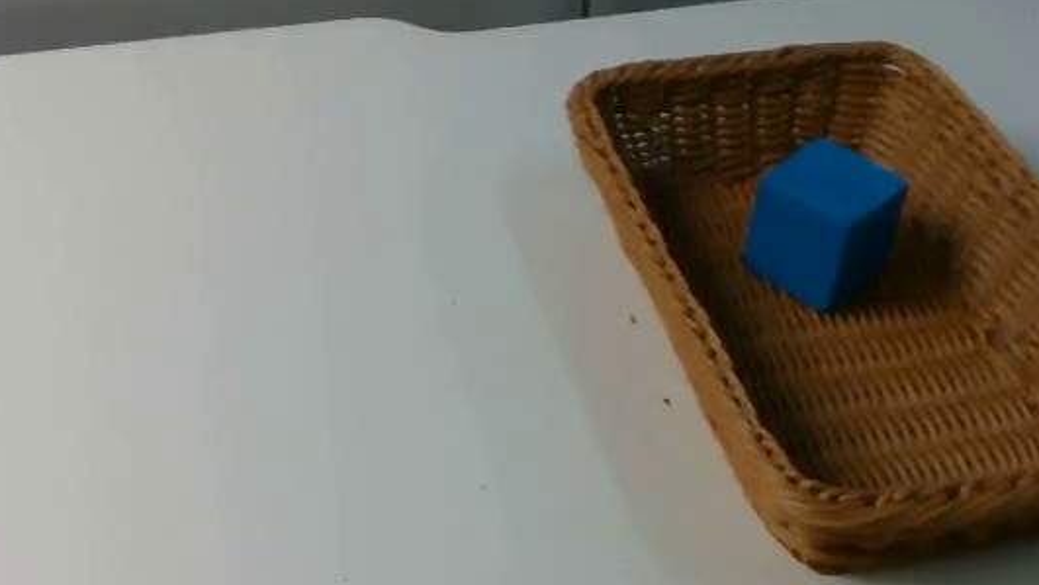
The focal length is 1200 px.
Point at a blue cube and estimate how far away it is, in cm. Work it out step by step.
Location: (824, 222)
Edges: (788, 292), (857, 154)
Size in pixels = √((857 - 788)² + (292 - 154)²) = 154 px
Actual size ≈ 6.9 cm
Depth = focal length × actual size / size in pixels = 1200 × 6.9 / 154 = 53.8 cm
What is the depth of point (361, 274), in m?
0.598
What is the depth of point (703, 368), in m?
0.480
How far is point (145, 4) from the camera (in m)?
0.769
